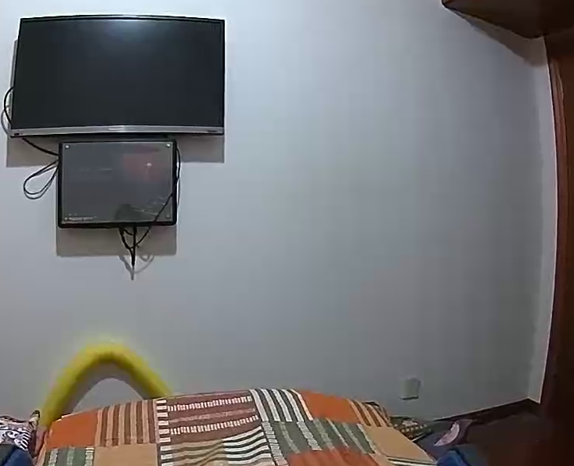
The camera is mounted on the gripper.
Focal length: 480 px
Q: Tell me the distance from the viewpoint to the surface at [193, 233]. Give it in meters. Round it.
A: Approx. 1.7 m
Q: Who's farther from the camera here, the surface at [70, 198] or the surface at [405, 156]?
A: The surface at [405, 156]
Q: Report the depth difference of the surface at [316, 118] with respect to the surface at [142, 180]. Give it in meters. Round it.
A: Approx. 0.3 m
